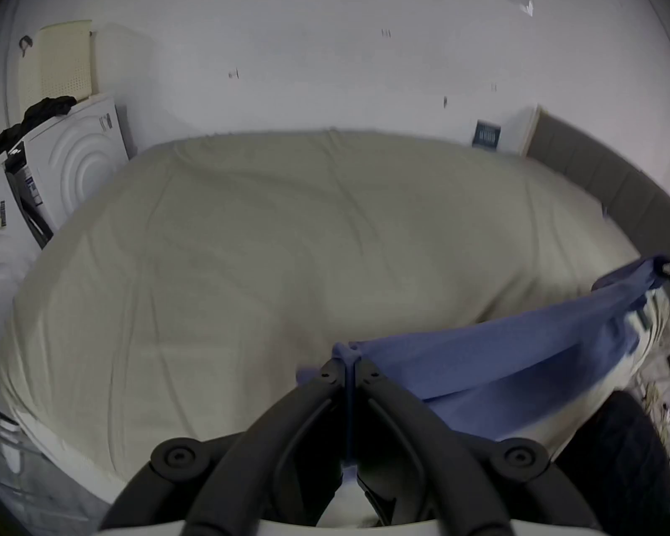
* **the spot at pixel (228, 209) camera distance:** 414 millimetres
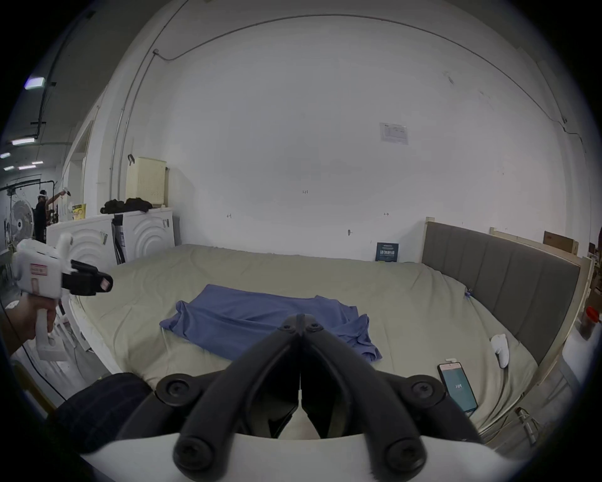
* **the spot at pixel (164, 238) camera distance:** 1303 millimetres
